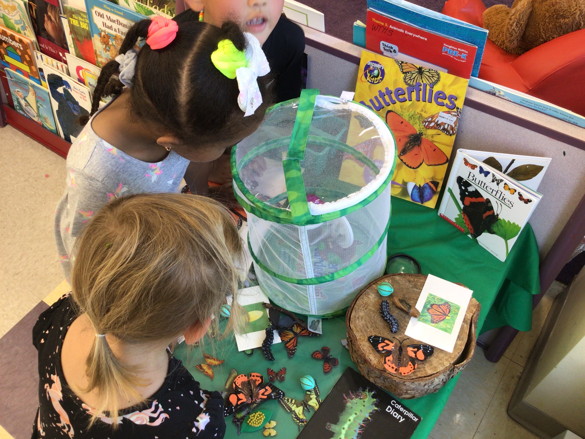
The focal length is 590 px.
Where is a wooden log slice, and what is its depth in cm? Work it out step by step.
Position in the image: (377, 325)
Endpoints: (350, 305), (458, 371)
Apparent size = √((458 - 350)² + (371 - 305)²) = 127 px
Physical size ≈ 22.5 cm
Distance from the camera = focal length · physical size / apparent size = 590 · 22.5 / 127 = 104.5 cm
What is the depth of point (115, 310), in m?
0.879
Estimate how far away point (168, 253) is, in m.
0.878
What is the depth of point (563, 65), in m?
1.527
